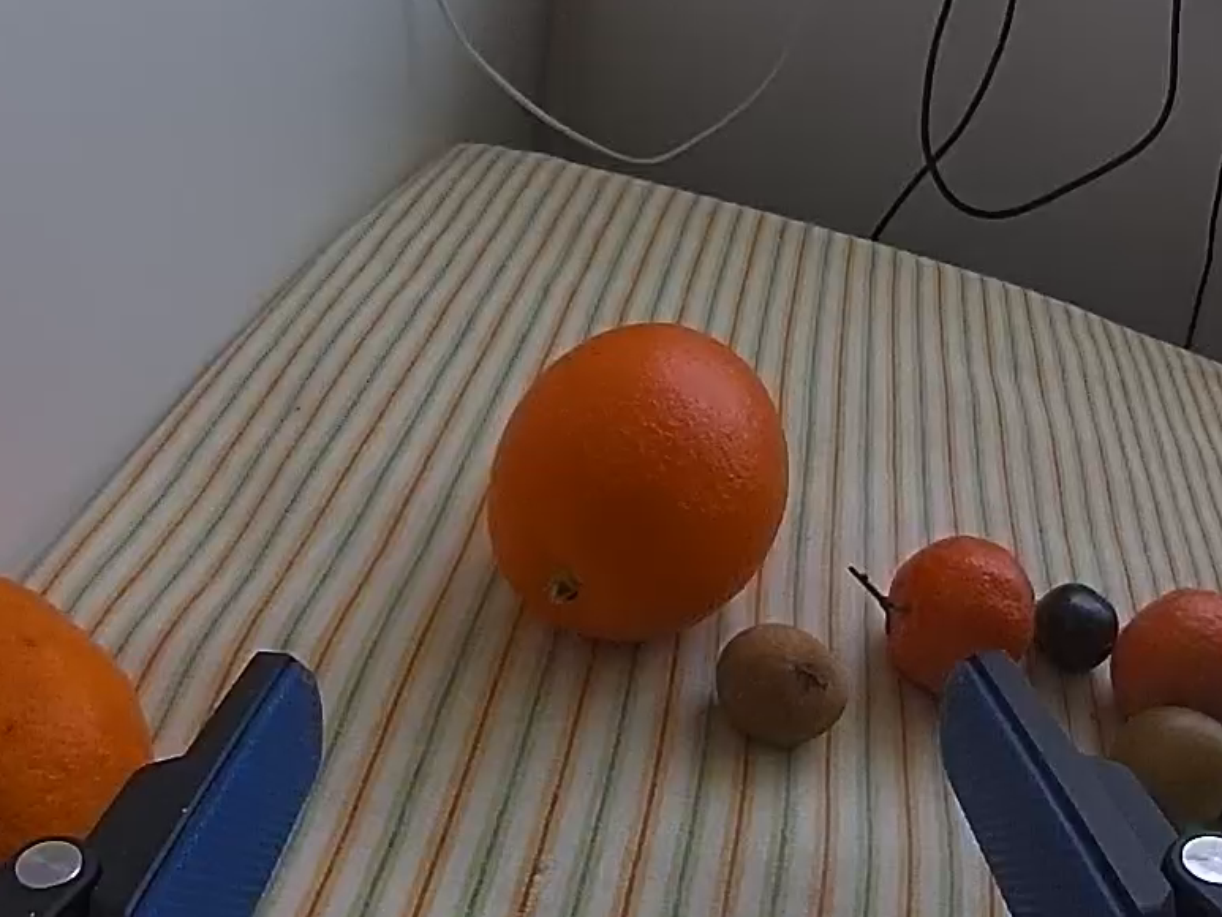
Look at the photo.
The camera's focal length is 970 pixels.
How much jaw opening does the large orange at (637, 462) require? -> Roughly 59 millimetres.
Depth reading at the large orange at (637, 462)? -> Somewhere near 188 millimetres.
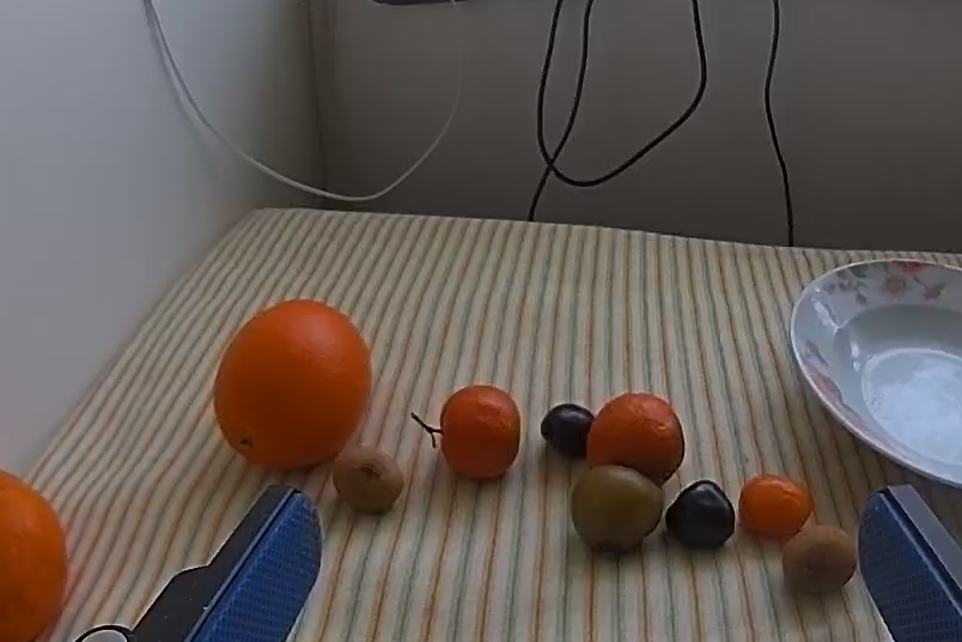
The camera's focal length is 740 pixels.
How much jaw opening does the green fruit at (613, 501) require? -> Roughly 34 millimetres.
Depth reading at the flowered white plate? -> Somewhere near 354 millimetres.
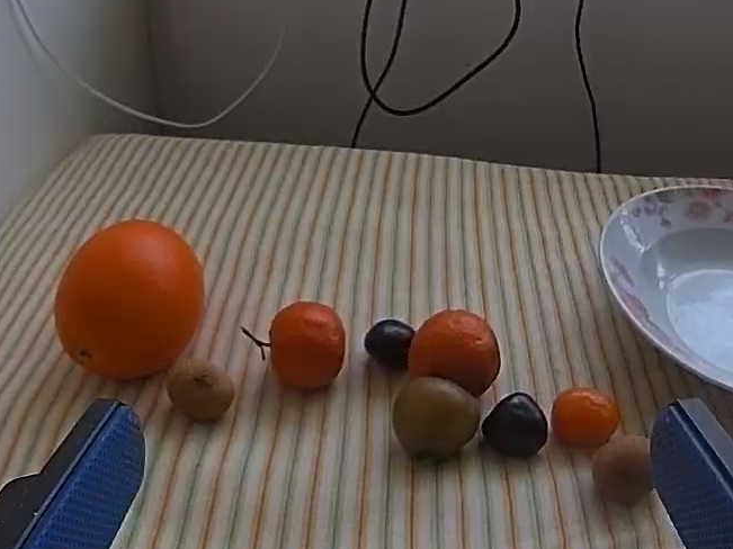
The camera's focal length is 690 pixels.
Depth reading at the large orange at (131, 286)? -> Somewhere near 266 millimetres.
